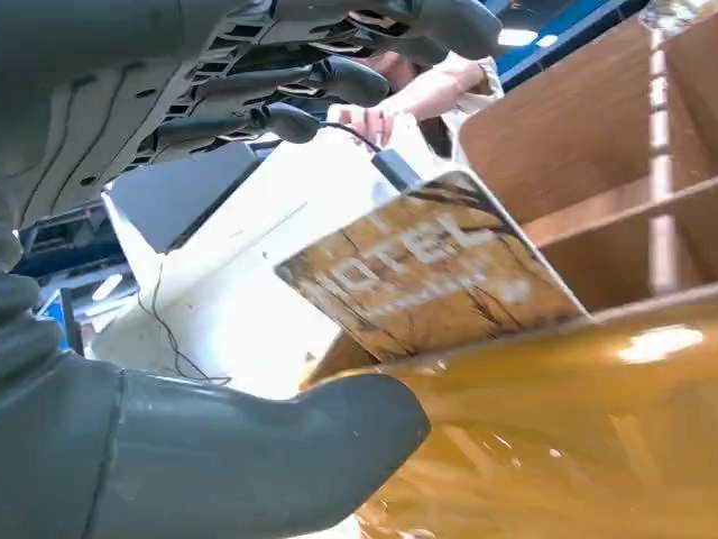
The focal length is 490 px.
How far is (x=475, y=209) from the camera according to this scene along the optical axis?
0.079 meters

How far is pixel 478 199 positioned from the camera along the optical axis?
0.253ft

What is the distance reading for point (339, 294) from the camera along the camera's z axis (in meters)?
0.109

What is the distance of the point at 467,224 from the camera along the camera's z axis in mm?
82

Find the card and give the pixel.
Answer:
[432, 275]

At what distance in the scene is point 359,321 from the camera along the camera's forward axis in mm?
114

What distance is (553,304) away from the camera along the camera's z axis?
8.8 cm

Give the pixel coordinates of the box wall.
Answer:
(625, 372)
